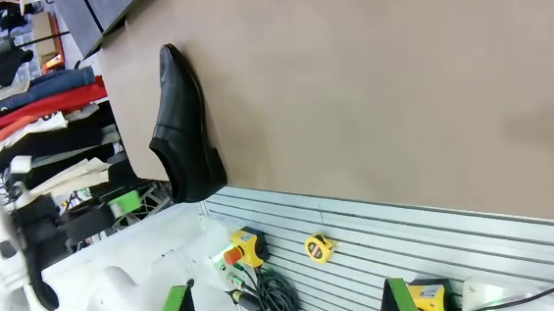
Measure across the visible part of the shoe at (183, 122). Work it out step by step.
True size ≈ 8.8 cm
Edges: (154, 131), (204, 116)
Size in pixels = √((204 - 154)² + (131 - 116)²) = 52 px
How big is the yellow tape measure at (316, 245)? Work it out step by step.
True size ≈ 5.8 cm
Edges: (309, 238), (329, 258)
Size in pixels = √((329 - 309)² + (258 - 238)²) = 28 px
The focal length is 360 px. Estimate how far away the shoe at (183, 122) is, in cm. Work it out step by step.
Depth = focal length · true size / size in pixels = 360 · 8.8 / 52 = 60.9 cm
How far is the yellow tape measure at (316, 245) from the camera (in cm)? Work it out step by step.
Depth = focal length · true size / size in pixels = 360 · 5.8 / 28 = 74.6 cm
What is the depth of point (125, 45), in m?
0.734
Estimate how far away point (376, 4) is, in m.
0.301
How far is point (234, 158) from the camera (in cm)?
57.9
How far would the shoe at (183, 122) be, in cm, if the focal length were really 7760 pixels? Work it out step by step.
Depth = focal length · true size / size in pixels = 7760 · 8.8 / 52 = 1313.2 cm
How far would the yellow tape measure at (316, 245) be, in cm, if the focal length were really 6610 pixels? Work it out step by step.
Depth = focal length · true size / size in pixels = 6610 · 5.8 / 28 = 1369.2 cm
